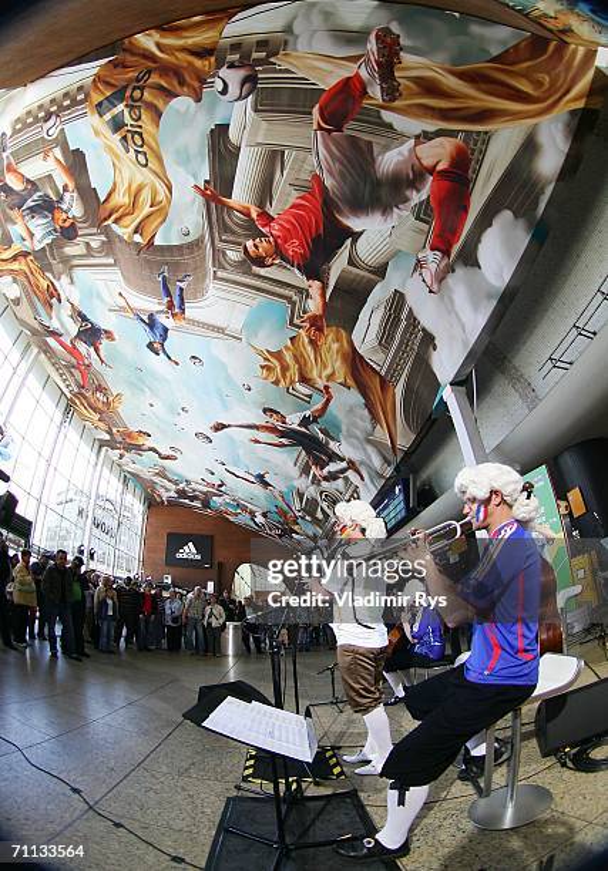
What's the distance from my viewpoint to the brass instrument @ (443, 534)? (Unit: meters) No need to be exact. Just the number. 2.6
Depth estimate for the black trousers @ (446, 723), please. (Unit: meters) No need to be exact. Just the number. 2.2
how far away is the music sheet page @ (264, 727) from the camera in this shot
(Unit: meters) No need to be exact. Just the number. 2.3
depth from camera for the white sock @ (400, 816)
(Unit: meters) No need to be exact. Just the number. 2.2
